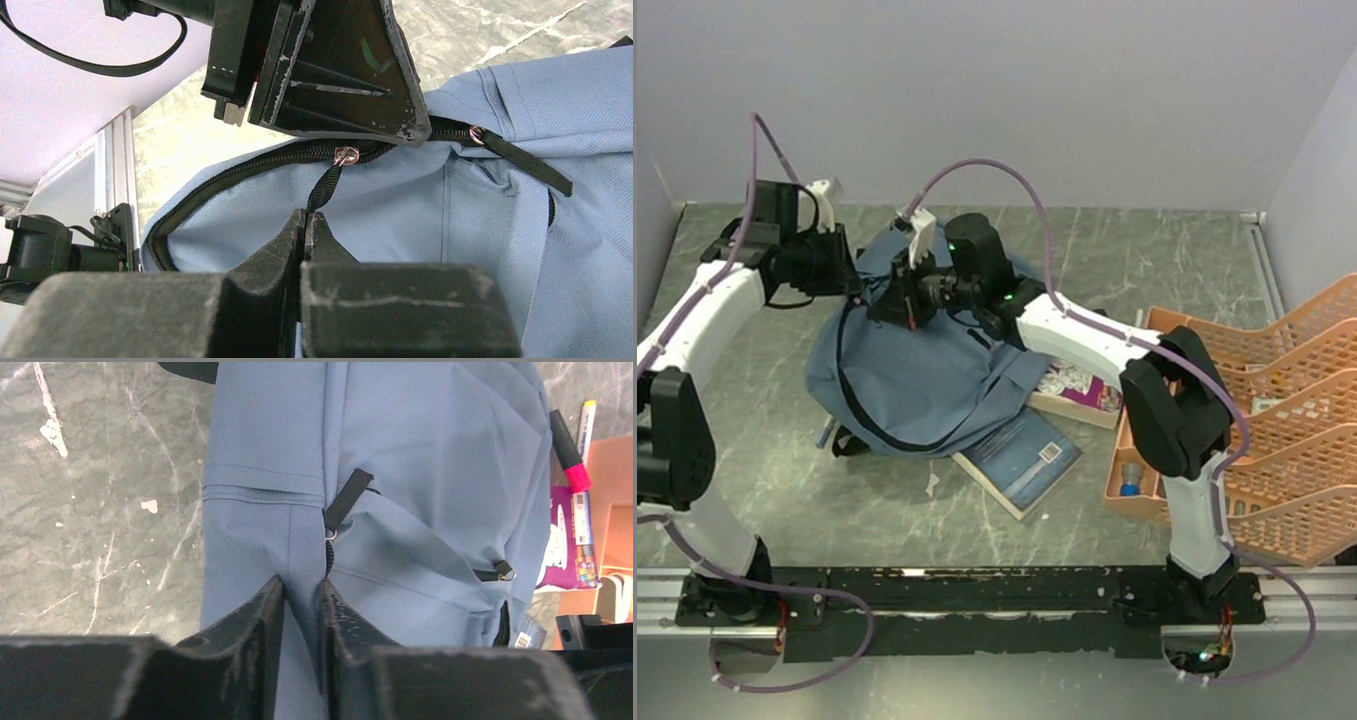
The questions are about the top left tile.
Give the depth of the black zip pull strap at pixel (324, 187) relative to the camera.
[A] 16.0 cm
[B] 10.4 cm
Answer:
[A]
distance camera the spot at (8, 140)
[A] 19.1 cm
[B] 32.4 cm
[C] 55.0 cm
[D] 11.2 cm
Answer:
[C]
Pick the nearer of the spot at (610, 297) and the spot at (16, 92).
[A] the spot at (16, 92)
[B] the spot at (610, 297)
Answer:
[B]
